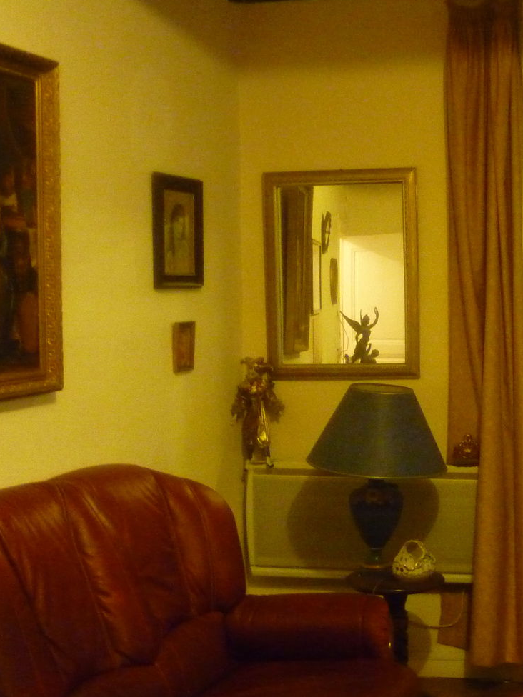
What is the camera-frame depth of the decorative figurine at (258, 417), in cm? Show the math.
Opposite edges: (267, 362), (245, 460)
Actual size across the view ≈ 37.1 cm
Size in the image = sqrt((267 - 245)^2 + (460 - 362)^2) = 100 px
Focal length ≈ 1090 px
Depth = focal length * actual size / size in the image = 1090 * 37.1 / 100 = 404.4 cm
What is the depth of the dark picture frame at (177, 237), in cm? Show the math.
Opposite edges: (177, 176), (178, 287)
Actual size across the view ≈ 36.4 cm
Size in the image = sqrt((178 - 177)^2 + (287 - 176)^2) = 111 px
Depth = focal length * actual size / size in the image = 1090 * 36.4 / 111 = 357.4 cm
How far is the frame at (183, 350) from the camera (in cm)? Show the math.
Opposite edges: (183, 321), (183, 373)
Actual size across the view ≈ 17.2 cm
Size in the image = 373 - 321 = 52 px
Depth = focal length * actual size / size in the image = 1090 * 17.2 / 52 = 360.5 cm
